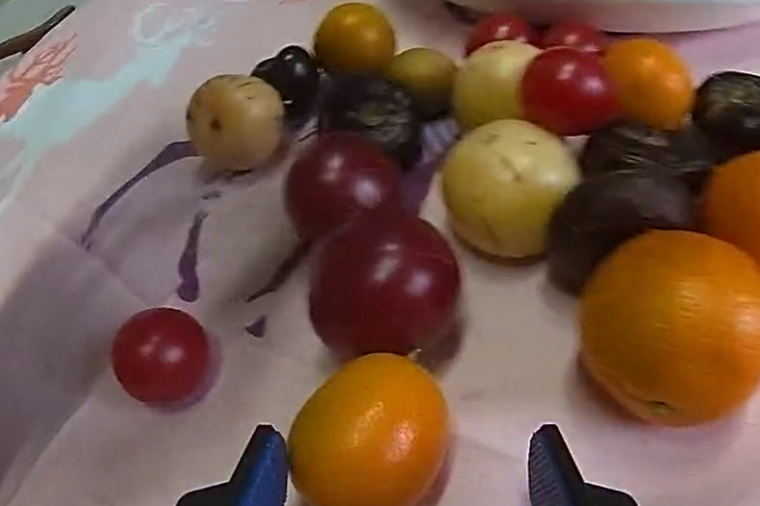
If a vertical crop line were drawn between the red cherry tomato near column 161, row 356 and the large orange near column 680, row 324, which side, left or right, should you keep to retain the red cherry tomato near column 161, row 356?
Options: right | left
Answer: left
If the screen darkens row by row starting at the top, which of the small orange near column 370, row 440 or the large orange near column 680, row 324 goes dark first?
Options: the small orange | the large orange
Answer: the large orange
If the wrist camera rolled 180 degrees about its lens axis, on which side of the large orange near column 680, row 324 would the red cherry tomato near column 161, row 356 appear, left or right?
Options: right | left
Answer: right
